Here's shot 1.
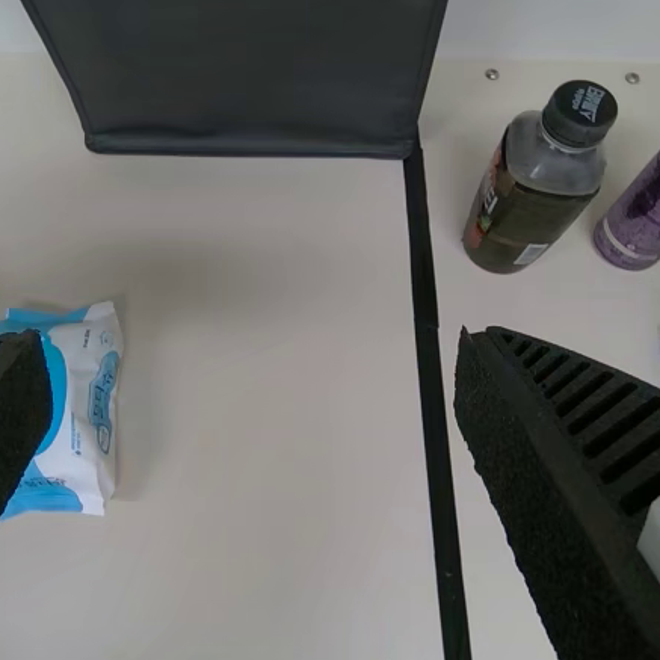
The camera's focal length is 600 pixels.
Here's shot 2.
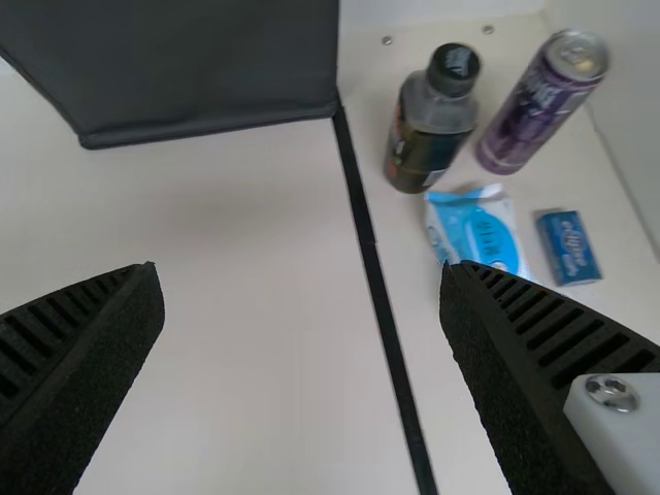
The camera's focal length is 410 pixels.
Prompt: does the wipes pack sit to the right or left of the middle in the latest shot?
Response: right

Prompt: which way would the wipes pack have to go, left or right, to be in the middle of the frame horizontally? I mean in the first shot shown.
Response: right

